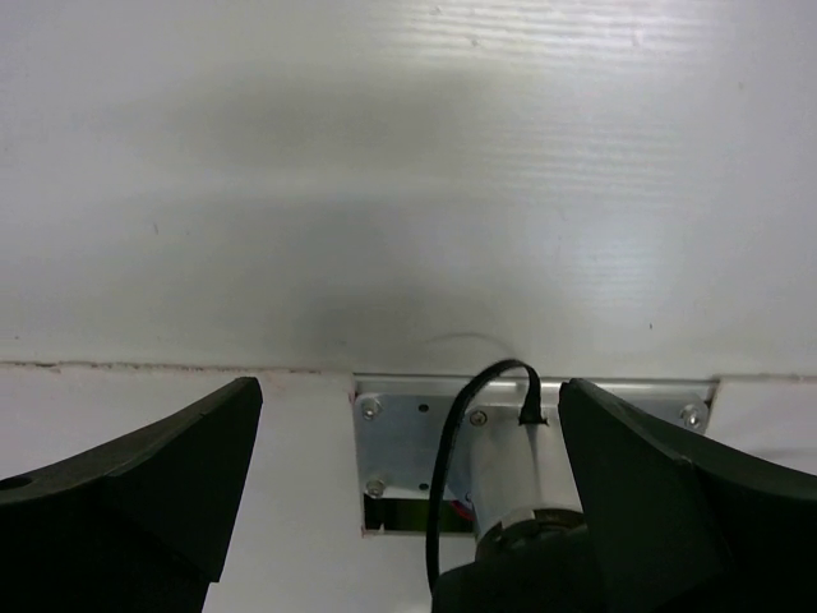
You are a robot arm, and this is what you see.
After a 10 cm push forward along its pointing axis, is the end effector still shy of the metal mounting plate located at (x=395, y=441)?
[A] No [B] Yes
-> A
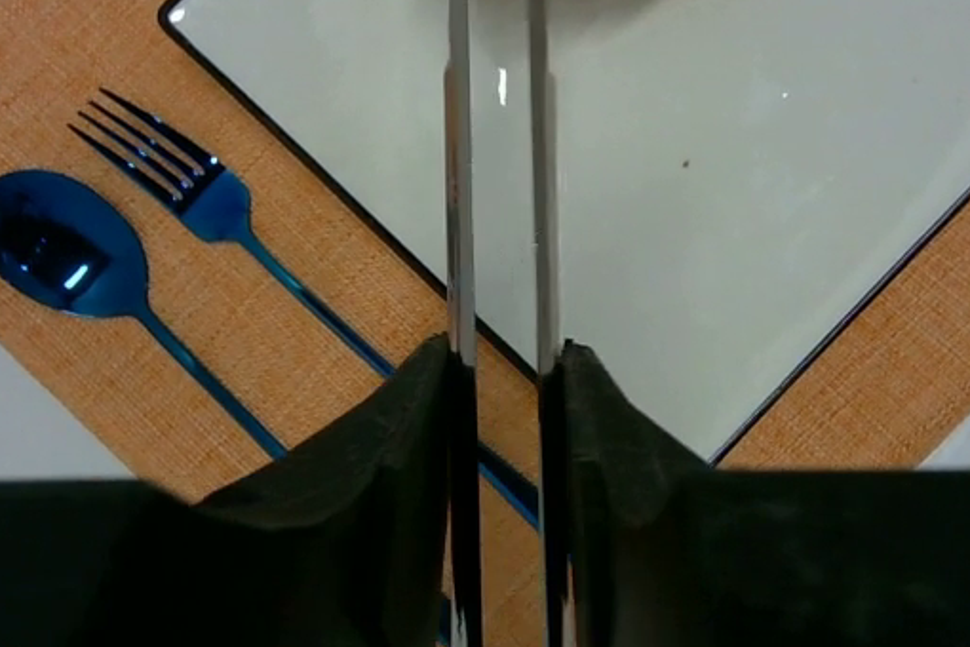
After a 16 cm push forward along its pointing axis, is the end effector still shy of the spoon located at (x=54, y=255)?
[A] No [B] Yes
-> A
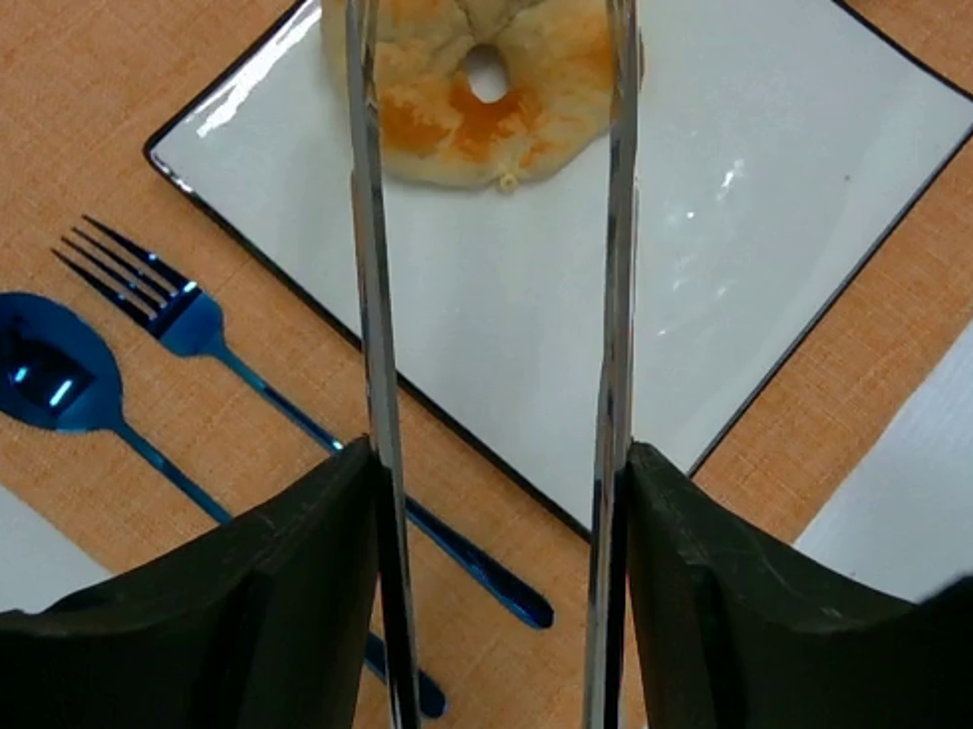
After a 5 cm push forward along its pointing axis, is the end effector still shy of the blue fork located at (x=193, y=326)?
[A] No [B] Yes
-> B
